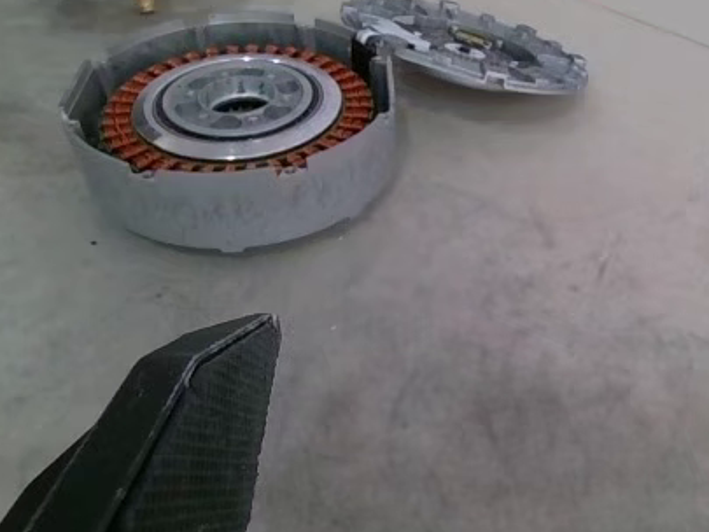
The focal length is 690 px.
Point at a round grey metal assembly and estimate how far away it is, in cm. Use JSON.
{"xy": [471, 49], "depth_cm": 24.8}
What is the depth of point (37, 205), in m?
0.199
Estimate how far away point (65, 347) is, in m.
0.162
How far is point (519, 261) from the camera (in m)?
0.190
